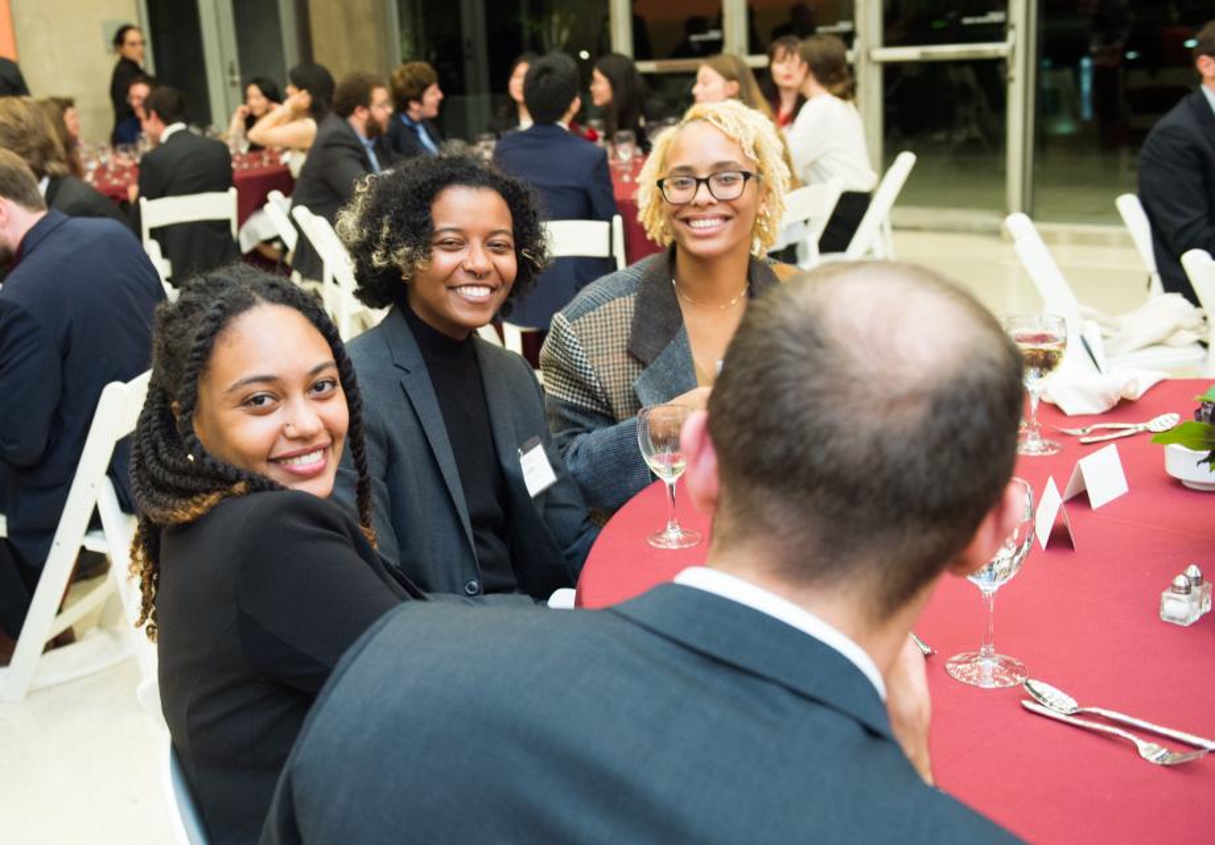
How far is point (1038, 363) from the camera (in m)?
2.373
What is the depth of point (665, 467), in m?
2.080
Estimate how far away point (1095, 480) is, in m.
2.053
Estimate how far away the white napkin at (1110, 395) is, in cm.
249.6
